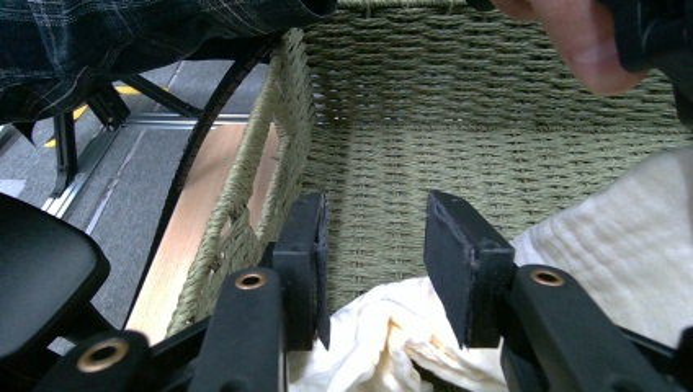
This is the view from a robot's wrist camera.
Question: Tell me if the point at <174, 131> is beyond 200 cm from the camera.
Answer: No

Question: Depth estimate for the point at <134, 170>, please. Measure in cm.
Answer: About 119.9 cm

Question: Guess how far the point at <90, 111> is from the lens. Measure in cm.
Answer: About 137.7 cm

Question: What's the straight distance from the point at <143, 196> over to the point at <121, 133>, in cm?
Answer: About 33.8 cm

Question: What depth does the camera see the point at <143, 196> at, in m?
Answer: About 1.134 m

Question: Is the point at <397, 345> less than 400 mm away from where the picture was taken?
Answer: Yes

